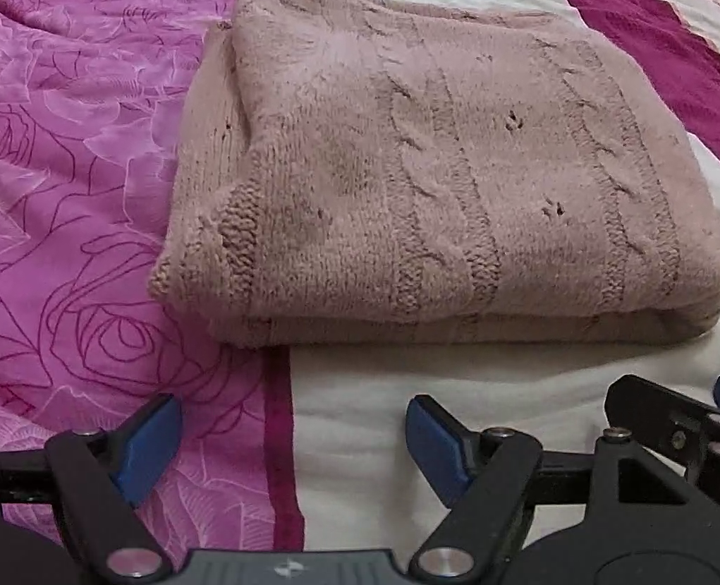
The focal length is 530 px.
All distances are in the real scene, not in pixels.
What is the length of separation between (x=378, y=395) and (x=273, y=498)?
0.150ft

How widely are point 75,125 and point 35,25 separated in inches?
6.00

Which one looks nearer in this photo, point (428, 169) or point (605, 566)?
point (605, 566)

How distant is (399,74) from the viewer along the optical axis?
0.190 meters

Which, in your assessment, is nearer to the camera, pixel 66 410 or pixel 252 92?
pixel 66 410

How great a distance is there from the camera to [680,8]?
0.479 metres

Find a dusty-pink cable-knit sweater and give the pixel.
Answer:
(434, 177)

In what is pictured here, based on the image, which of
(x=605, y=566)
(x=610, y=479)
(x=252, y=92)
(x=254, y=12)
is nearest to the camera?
(x=605, y=566)

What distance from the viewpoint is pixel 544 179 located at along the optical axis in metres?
0.176

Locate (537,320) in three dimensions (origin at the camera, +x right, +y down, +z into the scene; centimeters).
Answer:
(6.1, 1.0, 17.6)

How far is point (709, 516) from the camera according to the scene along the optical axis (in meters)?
0.063

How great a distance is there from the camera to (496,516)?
0.239 ft

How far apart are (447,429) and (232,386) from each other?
76 mm

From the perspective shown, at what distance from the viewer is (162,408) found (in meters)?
0.124

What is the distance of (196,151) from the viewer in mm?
170

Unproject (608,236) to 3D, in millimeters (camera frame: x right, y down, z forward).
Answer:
(87, -19, 168)

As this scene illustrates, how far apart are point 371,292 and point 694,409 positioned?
10.2cm

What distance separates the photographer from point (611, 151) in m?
0.190
